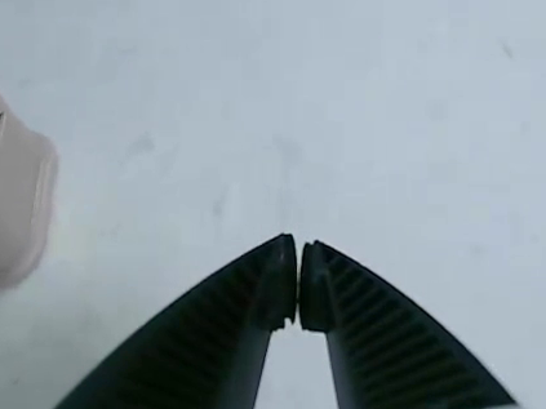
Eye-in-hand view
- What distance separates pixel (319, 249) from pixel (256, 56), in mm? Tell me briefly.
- A string stretched from pixel (319, 249) to pixel (256, 56) would measure 178 millimetres.
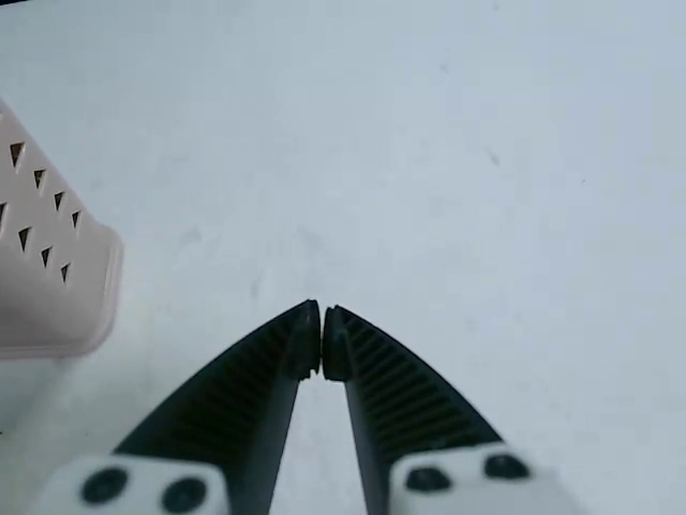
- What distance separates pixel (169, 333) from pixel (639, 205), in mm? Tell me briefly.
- A string stretched from pixel (169, 333) to pixel (639, 205) would measure 273 millimetres.
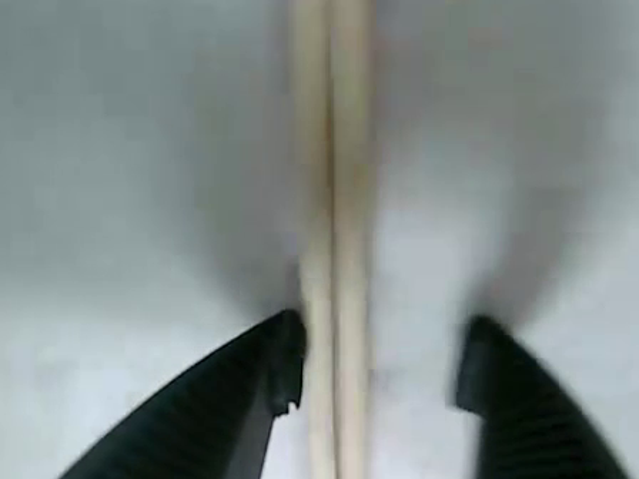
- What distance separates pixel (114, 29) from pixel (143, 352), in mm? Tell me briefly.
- A string stretched from pixel (114, 29) to pixel (143, 352) would measure 66 millimetres.
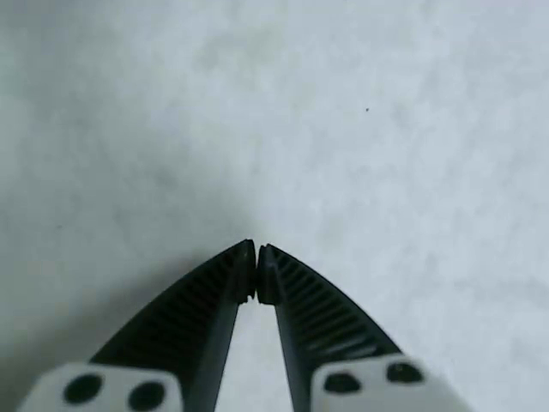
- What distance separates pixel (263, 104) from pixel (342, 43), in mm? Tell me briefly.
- A string stretched from pixel (263, 104) to pixel (342, 43) would measure 37 millimetres.
